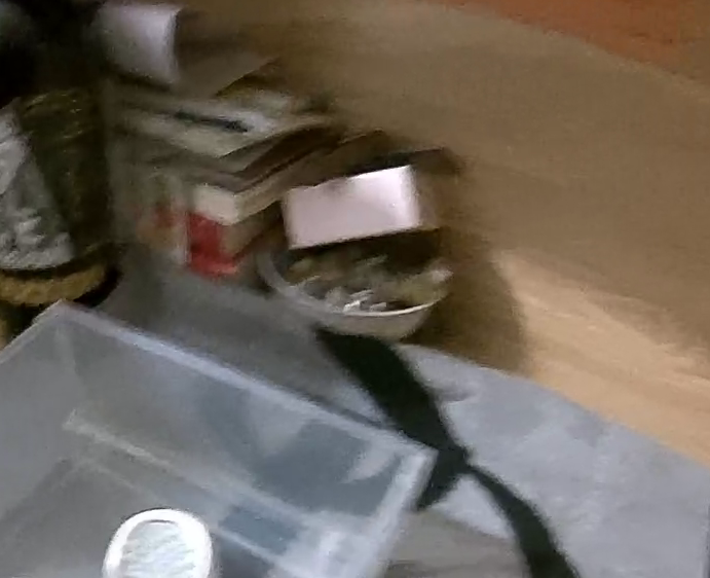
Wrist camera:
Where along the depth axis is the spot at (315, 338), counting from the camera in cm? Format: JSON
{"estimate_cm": 33.9}
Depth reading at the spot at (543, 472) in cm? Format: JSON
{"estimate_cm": 30.7}
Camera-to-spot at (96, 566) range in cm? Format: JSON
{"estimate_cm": 22.0}
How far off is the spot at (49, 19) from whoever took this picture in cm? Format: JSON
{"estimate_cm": 24.9}
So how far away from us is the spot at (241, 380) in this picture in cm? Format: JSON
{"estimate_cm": 22.0}
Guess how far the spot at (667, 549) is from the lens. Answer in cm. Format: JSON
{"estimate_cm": 27.6}
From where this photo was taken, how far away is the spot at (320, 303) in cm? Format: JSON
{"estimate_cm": 33.8}
